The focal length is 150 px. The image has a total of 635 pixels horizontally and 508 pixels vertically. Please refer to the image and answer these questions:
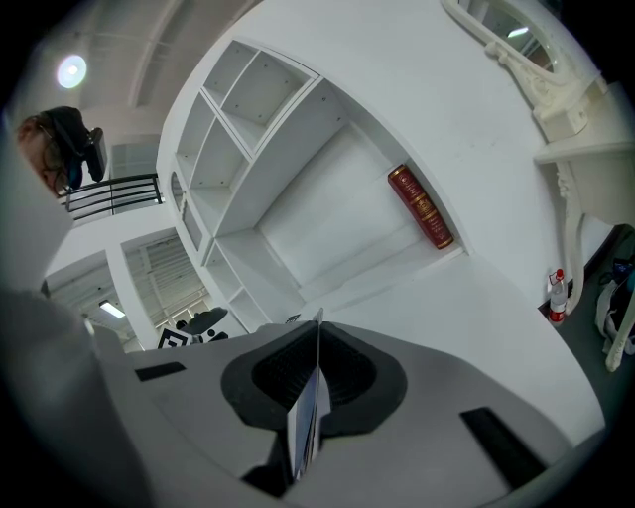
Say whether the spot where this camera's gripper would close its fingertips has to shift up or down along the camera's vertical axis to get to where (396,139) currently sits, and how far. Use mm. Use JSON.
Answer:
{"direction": "up", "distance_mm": 258}

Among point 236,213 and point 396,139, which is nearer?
point 396,139

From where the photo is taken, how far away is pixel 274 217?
74.3cm

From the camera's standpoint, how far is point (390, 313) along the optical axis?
0.28 m

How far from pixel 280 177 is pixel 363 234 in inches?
15.50

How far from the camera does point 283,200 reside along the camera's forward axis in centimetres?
68.8

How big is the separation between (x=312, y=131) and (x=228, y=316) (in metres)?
1.31

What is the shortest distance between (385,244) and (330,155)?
39.8 cm

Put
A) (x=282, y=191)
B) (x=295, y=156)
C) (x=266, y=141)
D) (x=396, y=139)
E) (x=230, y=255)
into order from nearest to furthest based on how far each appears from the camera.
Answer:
(x=396, y=139)
(x=266, y=141)
(x=295, y=156)
(x=230, y=255)
(x=282, y=191)

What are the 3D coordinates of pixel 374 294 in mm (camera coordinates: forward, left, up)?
(380, -151, -127)

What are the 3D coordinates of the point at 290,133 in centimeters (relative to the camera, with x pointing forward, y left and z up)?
(36.3, 7.9, 32.2)

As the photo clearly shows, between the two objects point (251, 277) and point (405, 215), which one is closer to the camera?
point (405, 215)

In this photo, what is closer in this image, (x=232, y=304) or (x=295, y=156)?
(x=295, y=156)

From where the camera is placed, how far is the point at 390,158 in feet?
1.31

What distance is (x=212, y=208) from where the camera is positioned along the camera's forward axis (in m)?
0.65

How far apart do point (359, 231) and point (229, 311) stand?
139.7cm

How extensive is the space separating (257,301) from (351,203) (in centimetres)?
55.4

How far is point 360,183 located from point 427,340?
509mm

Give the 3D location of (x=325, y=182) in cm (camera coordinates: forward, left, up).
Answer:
(57.2, -3.1, 26.1)

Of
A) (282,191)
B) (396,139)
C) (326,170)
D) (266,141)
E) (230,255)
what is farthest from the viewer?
(282,191)

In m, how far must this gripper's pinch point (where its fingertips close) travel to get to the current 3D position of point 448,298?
0.24

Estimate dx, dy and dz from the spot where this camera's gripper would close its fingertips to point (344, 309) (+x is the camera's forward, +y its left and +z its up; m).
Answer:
(0.322, -0.087, -0.133)

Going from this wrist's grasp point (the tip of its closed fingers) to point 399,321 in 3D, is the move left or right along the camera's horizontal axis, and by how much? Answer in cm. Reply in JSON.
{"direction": "right", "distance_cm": 15.3}

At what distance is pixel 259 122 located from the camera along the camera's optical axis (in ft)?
1.78

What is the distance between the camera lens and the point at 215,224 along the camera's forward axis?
62.6 centimetres

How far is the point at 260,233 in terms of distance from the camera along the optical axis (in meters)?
0.81

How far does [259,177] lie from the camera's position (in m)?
0.46
